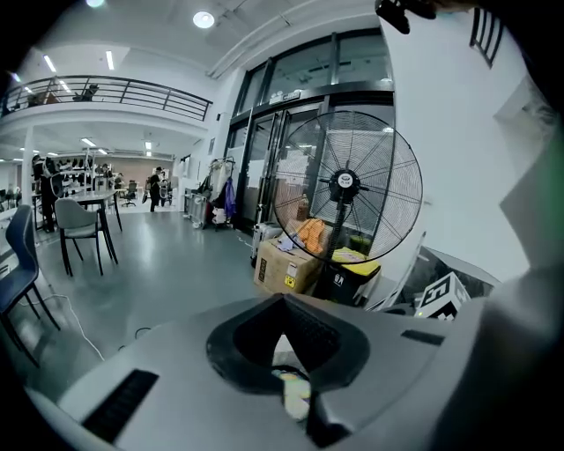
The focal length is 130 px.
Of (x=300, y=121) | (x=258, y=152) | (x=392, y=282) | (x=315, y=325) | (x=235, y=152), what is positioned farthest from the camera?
(x=235, y=152)

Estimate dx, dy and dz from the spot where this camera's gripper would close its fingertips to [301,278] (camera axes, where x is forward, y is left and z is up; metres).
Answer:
(0.972, -0.181, -0.375)

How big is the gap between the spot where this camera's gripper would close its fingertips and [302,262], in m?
0.95

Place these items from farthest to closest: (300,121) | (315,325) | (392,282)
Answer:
(300,121)
(392,282)
(315,325)

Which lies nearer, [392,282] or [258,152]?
[392,282]

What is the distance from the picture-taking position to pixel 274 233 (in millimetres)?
1528

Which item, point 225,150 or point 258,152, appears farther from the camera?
point 225,150

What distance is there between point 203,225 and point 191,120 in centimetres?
325.6

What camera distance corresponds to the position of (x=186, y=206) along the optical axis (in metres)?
3.49

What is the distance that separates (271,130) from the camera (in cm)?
206.7

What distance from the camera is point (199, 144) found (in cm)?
364.0

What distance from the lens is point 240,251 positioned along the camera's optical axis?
1.98 metres

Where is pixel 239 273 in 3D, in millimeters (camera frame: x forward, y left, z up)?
(1465, 465, -523)

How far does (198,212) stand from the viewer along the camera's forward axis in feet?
8.79

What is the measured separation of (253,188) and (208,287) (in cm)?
199.7

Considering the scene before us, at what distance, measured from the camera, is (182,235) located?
2.11 meters

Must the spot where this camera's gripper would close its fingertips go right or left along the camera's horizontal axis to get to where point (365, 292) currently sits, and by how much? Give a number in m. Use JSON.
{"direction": "right", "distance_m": 0.848}

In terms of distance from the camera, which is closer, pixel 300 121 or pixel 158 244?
pixel 158 244

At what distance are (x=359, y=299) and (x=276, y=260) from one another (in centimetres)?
97.9

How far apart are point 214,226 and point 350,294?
2870mm

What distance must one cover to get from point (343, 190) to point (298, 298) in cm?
62.8

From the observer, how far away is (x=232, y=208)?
2623 mm

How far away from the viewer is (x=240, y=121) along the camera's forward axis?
8.791 feet

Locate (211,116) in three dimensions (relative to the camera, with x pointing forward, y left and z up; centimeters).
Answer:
(307.7, 204.6, 340.0)

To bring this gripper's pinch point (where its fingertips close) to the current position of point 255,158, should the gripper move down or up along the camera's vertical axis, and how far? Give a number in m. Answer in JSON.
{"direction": "up", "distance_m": 1.470}

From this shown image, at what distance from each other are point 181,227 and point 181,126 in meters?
3.03

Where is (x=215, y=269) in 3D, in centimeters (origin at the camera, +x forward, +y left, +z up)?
(145.3, 75.5, -48.2)
